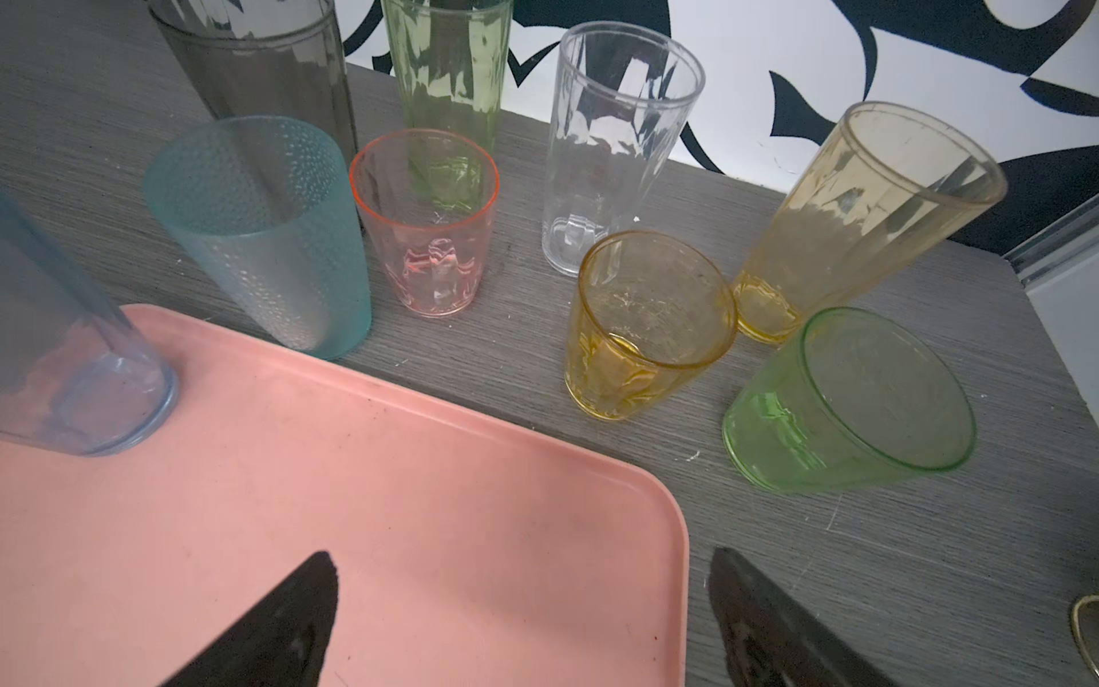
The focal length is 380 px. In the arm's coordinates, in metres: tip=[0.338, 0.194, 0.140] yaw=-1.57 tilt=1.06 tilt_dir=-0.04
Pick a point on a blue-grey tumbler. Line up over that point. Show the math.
Blue-grey tumbler: at (72, 368)
Where the gripper would land: (504, 594)
Gap right in the picture ≈ -0.197 m
Gap up in the picture ≈ 0.077 m
Picture right, in the arm's axes = (cos(yaw), sin(yaw)) = (cos(-1.57), sin(-1.57)) = (0.001, -1.000)
Picture up, in the arm's axes = (-sin(yaw), cos(yaw)) = (1.000, 0.001)
Move = gap right × picture right + gap up × picture up = -0.197 × (0.001, -1.000) + 0.077 × (1.000, 0.001) = (0.077, 0.197) m
Target = tip + move = (0.338, 0.194) + (0.077, 0.197) = (0.415, 0.391) m
Distance to move = √(0.077² + 0.197²) = 0.212 m
Already lined up (within 0.02 m)? 0.212 ≥ 0.02, so no
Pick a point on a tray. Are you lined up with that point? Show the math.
Tray: at (416, 505)
Where the gripper would land: (504, 594)
Gap right in the picture ≈ -0.050 m
Gap up in the picture ≈ 0.039 m
Picture right, in the arm's axes = (cos(yaw), sin(yaw)) = (cos(-1.57), sin(-1.57)) = (0.001, -1.000)
Picture up, in the arm's axes = (-sin(yaw), cos(yaw)) = (1.000, 0.001)
Move = gap right × picture right + gap up × picture up = -0.050 × (0.001, -1.000) + 0.039 × (1.000, 0.001) = (0.039, 0.050) m
Target = tip + move = (0.338, 0.194) + (0.039, 0.050) = (0.377, 0.244) m
Distance to move = √(0.039² + 0.050²) = 0.063 m
Lined up (within 0.02 m)? 0.063 ≥ 0.02, so no
